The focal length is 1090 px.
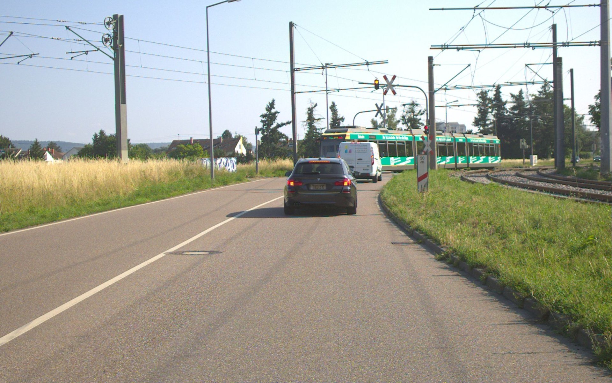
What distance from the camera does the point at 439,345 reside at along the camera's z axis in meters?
8.82

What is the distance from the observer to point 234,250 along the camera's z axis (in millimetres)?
17363

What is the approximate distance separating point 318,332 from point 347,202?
18282 mm

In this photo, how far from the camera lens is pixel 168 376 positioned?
24.6 feet

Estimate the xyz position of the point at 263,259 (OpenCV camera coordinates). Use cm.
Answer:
(-59, 103, 1579)

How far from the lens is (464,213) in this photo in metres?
19.6

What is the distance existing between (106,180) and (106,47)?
11.6 metres

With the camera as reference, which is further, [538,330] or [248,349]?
[538,330]

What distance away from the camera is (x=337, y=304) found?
11076mm

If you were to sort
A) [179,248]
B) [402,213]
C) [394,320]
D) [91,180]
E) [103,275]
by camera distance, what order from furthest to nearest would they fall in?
[91,180] → [402,213] → [179,248] → [103,275] → [394,320]

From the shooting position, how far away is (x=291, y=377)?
24.7ft

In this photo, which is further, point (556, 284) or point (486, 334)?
point (556, 284)

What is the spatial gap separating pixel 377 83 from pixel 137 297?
63.4 m

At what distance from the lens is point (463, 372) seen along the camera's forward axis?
25.3ft

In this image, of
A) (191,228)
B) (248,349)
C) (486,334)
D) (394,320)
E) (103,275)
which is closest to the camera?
(248,349)

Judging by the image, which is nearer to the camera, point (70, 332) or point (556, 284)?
point (70, 332)

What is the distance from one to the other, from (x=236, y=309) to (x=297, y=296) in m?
1.06

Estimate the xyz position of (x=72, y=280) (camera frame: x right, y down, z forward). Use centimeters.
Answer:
(-284, 114, 1341)

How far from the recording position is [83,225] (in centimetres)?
2381

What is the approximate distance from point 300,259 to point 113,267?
267 cm

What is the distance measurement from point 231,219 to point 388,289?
13.2m

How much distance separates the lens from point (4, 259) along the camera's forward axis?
16252 millimetres

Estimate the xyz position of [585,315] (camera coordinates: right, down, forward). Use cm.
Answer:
(224, 101, 871)
